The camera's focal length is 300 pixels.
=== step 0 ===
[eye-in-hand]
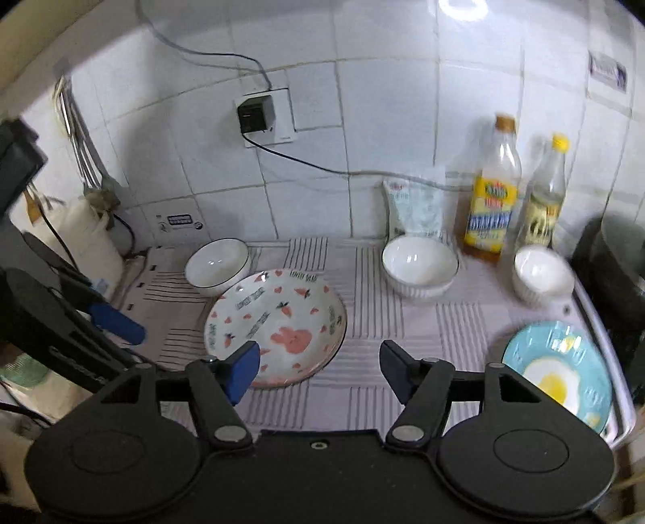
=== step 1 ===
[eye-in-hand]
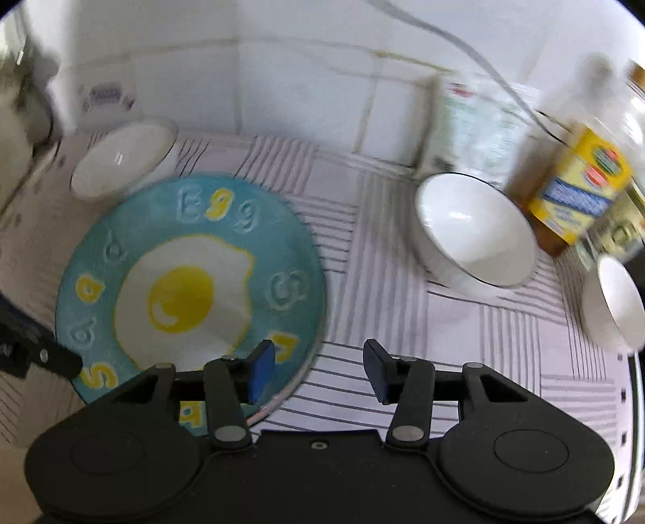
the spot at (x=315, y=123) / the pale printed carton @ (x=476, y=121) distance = 16.9 cm
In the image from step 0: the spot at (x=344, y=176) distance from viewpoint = 48.4 cm
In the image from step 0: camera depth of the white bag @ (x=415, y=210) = 45.7 cm
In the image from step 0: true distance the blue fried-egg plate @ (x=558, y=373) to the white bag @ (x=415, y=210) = 32.6 cm
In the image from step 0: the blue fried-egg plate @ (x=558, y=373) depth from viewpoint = 29.2 cm
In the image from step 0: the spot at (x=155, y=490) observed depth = 3.7 cm
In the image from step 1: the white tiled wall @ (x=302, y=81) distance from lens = 26.2 cm
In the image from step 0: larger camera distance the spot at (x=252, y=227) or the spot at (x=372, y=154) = the spot at (x=252, y=227)
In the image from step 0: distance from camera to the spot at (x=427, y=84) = 35.6 cm
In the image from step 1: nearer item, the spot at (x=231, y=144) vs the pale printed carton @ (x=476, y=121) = the pale printed carton @ (x=476, y=121)
